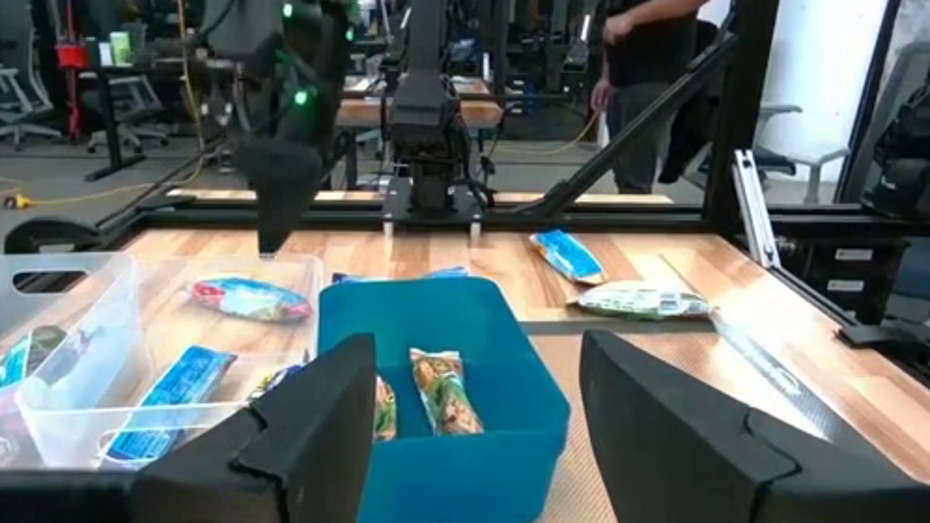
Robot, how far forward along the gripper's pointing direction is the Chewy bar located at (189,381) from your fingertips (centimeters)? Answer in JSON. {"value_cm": 24.1}
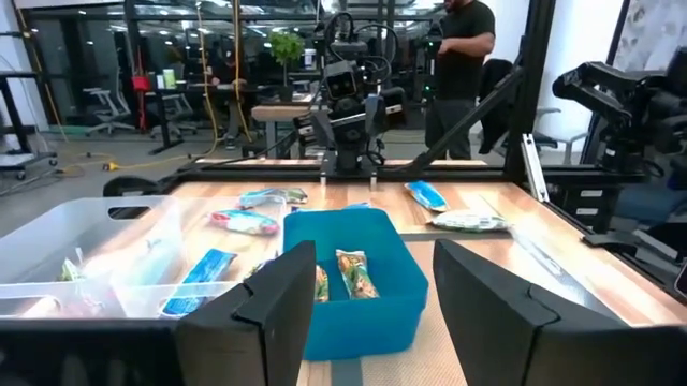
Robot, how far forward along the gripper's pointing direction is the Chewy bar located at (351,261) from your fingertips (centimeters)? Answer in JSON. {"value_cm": 26.5}
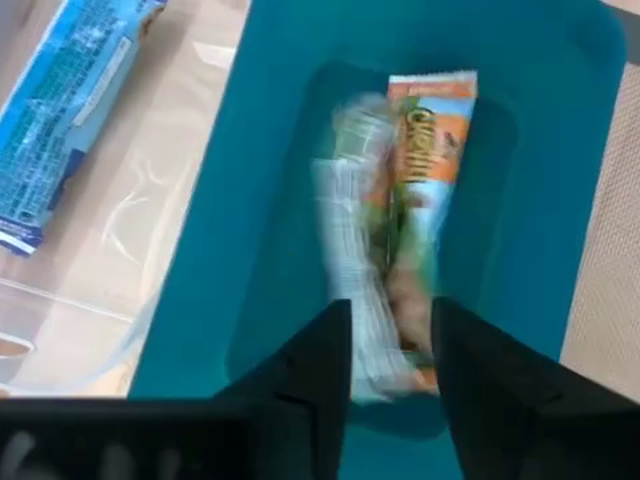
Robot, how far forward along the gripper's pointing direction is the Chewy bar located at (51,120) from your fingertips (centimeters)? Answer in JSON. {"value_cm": 9.6}
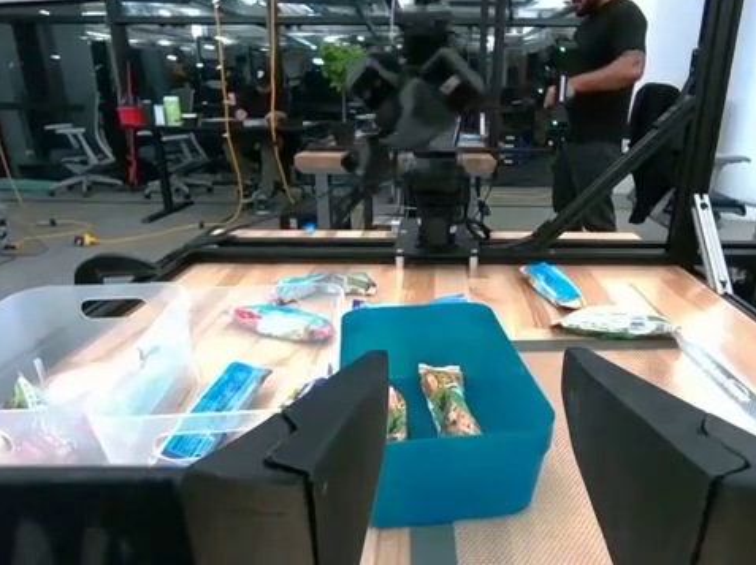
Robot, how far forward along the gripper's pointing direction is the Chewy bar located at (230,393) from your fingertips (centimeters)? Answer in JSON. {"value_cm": 23.9}
